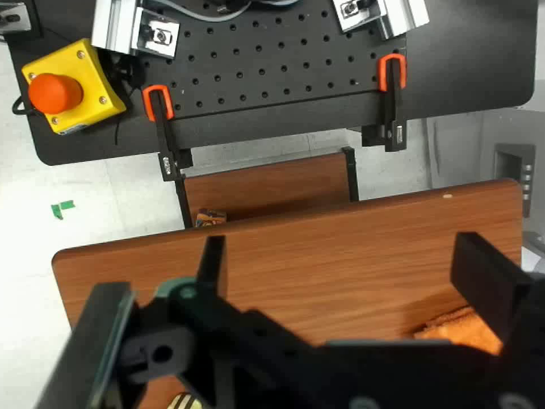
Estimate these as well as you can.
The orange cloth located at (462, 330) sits 53.7cm from the camera.
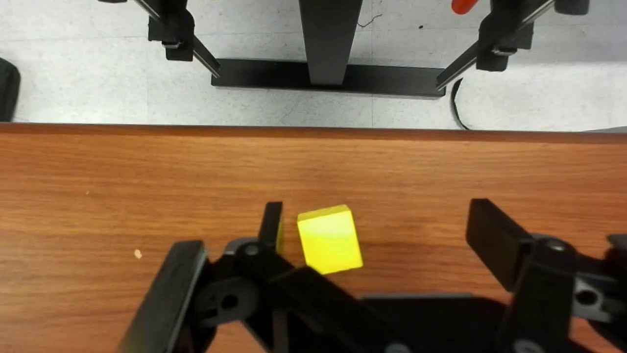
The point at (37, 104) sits 101.0cm from the camera.
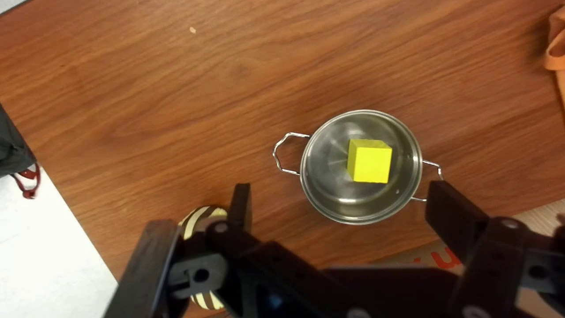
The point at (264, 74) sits 28.5cm from the camera.
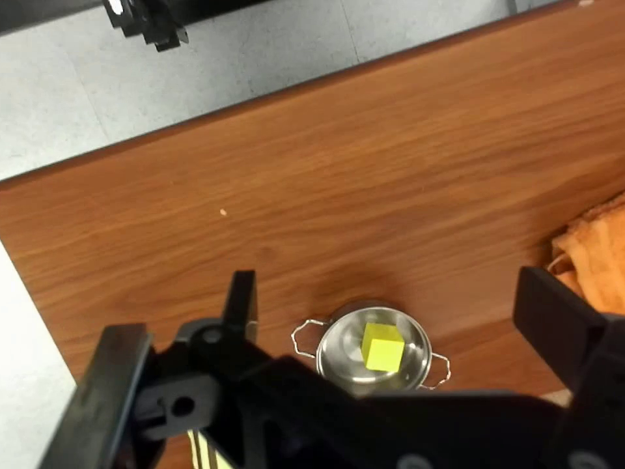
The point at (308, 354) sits 45.2cm from the camera.
